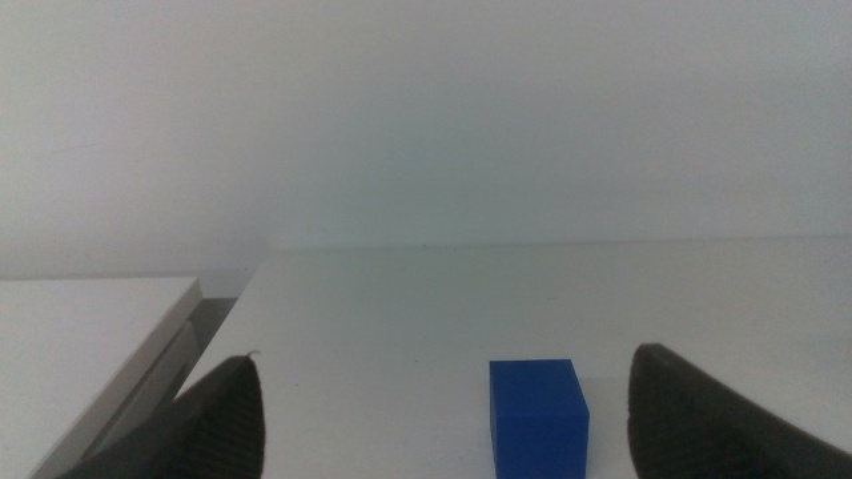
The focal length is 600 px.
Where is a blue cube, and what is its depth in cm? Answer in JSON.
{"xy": [539, 411], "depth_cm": 31.8}
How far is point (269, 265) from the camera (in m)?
0.630
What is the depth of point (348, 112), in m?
0.592
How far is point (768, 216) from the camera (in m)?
0.617
